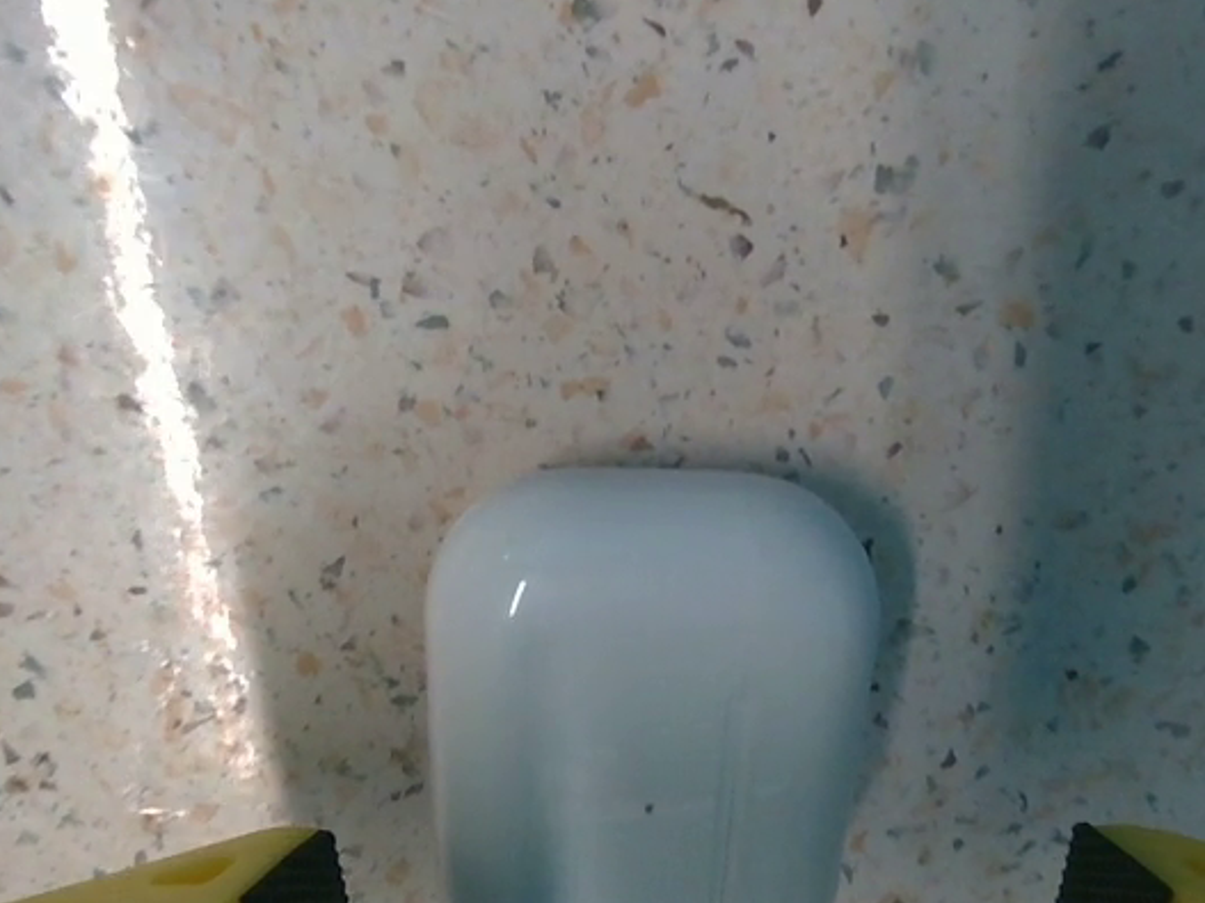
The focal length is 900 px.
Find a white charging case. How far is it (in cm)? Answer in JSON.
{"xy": [650, 636], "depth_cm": 8.0}
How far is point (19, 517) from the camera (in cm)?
9.1
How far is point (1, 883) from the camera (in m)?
0.106
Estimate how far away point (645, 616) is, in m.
0.079
